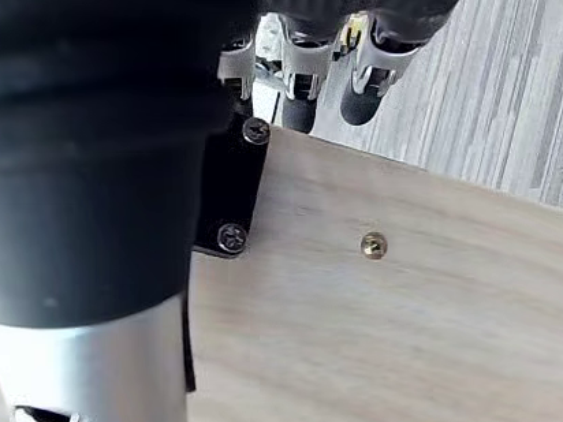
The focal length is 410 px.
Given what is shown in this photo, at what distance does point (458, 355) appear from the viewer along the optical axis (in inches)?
6.06

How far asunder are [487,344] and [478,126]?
1337mm

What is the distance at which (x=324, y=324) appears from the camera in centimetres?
14.6

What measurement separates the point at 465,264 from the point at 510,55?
136.1 centimetres

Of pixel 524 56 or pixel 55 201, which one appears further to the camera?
pixel 524 56

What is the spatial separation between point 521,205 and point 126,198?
154mm

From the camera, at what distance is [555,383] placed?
0.525 ft

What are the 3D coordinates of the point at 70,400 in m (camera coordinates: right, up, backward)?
(-0.035, -0.032, -0.064)

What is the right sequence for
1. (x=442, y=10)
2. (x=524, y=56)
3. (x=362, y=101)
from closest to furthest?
(x=442, y=10) → (x=362, y=101) → (x=524, y=56)

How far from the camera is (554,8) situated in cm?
117.1

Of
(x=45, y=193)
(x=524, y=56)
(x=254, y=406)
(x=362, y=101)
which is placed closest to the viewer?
(x=45, y=193)

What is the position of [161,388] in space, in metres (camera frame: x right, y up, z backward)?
(-0.022, -0.033, -0.072)

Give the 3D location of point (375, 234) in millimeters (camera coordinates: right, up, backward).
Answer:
(33, -9, -152)

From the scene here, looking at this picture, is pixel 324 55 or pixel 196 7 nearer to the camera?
pixel 196 7

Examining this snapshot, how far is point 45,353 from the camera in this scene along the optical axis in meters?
0.062

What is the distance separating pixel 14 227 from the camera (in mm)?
55

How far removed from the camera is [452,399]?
0.151m

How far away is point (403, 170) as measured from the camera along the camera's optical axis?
0.158 meters

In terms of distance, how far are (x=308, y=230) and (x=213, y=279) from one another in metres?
0.037

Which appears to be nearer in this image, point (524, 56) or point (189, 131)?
point (189, 131)

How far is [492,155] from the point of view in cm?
124.8

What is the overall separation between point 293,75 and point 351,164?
1.48 inches

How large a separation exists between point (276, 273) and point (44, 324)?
0.088 m
